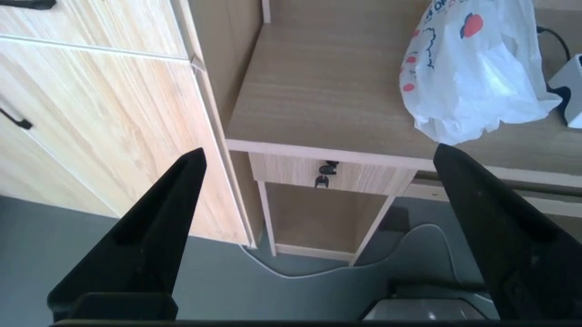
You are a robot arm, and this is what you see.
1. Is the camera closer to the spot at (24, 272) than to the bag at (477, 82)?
Nope.
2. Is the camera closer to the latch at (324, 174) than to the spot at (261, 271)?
Yep.
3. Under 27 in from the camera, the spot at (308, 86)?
Yep.
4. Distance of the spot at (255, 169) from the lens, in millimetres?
571 mm.
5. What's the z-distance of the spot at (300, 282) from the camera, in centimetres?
105.7 cm.
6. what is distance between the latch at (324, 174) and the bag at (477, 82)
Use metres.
0.262 m.
